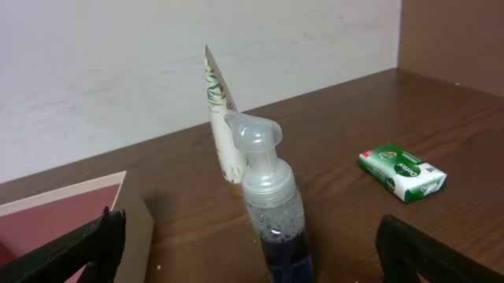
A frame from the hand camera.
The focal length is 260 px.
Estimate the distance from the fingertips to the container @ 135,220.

25.0 centimeters away.

